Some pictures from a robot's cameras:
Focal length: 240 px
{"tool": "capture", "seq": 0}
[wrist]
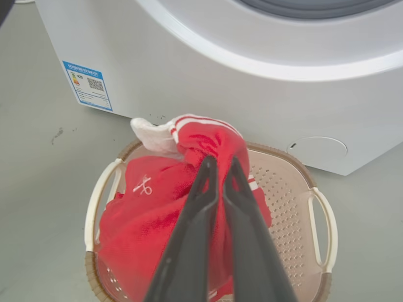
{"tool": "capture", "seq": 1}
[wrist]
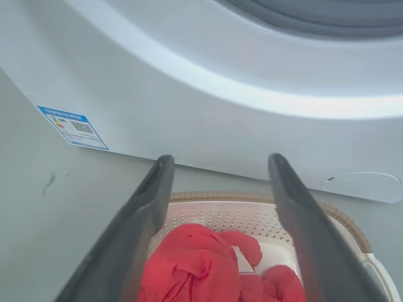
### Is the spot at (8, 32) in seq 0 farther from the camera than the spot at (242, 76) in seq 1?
Yes.

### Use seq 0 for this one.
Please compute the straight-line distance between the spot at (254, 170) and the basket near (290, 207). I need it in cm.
Around 8.9 cm.

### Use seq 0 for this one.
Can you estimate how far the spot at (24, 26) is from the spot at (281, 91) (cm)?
Around 72.7 cm.

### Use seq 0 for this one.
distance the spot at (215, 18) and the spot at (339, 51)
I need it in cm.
Around 17.2 cm.

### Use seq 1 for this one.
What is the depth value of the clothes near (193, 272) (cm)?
Around 26.5 cm.

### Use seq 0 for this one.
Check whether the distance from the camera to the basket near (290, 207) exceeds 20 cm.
Yes.

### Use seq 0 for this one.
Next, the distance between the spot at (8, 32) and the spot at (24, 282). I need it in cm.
Around 62.7 cm.

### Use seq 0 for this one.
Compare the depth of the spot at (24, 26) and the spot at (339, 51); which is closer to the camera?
The spot at (339, 51).

